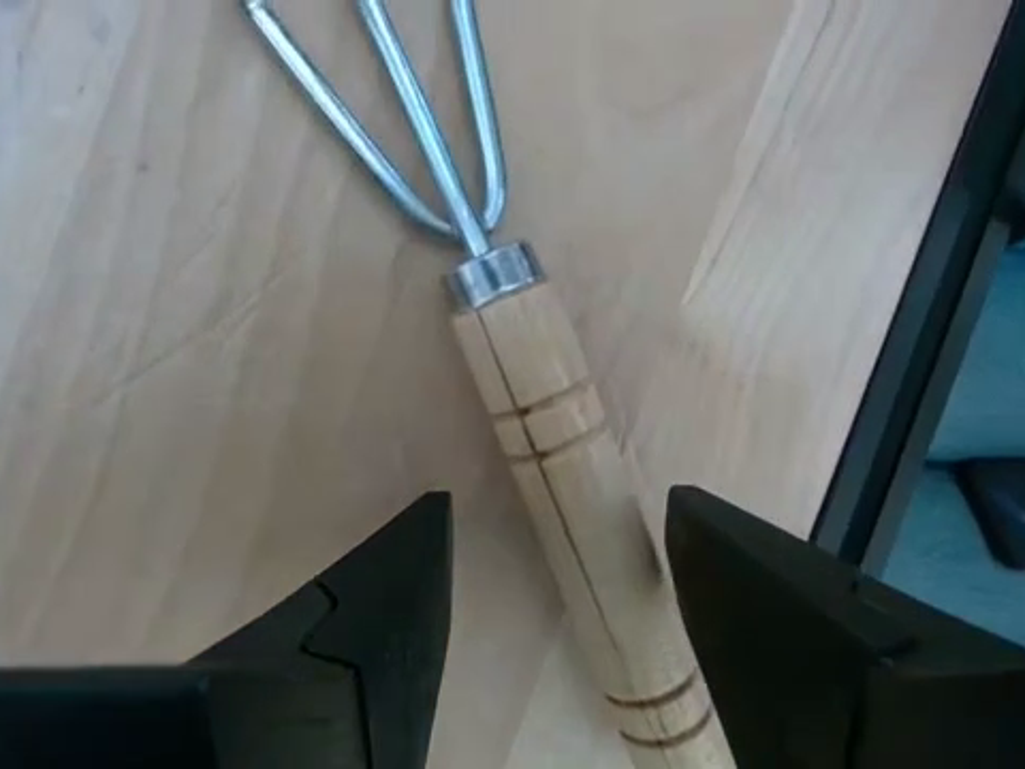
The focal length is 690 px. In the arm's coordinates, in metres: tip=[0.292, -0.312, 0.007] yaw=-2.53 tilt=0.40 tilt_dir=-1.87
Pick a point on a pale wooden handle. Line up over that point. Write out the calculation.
Pale wooden handle: at (519, 342)
Where the gripper would land: (554, 511)
Gap right in the picture ≈ -0.007 m
Gap up in the picture ≈ 0.027 m
Picture right, in the arm's axes = (cos(yaw), sin(yaw)) = (cos(-2.53), sin(-2.53)) = (-0.819, -0.574)
Picture up, in the arm's axes = (-sin(yaw), cos(yaw)) = (0.574, -0.819)
Move = gap right * picture right + gap up * picture up = -0.007 * (-0.819, -0.574) + 0.027 * (0.574, -0.819) = (0.021, -0.018) m
New position = tip + move = (0.292, -0.312) + (0.021, -0.018) = (0.313, -0.330) m
Length of the move = sqrt(0.021^2 + (-0.018)^2) = 0.028 m
Lined up before the move (within 0.02 m)? 0.028 >= 0.02, so no
